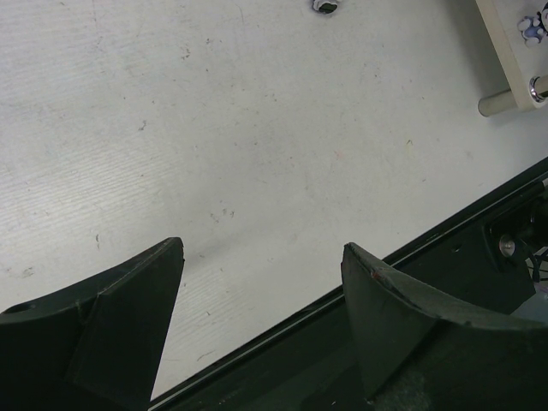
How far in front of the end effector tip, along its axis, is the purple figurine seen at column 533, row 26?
Close to 12.7 in.
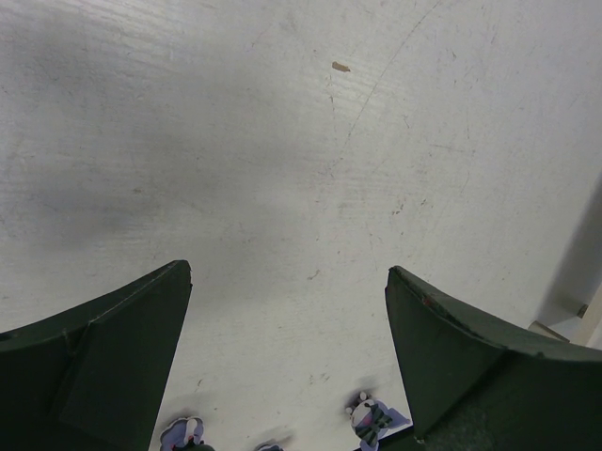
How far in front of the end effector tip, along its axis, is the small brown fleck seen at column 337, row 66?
Close to 4.5 in.
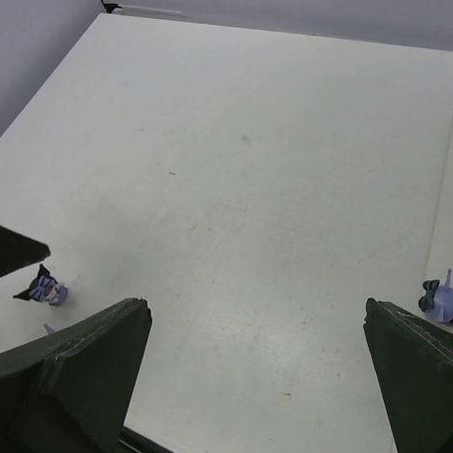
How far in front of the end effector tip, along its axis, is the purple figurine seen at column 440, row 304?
Close to 4.0 in.
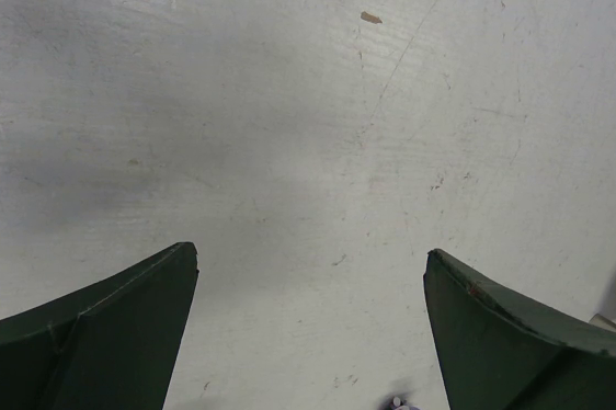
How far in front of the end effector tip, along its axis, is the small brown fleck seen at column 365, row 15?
Close to 4.5 in.
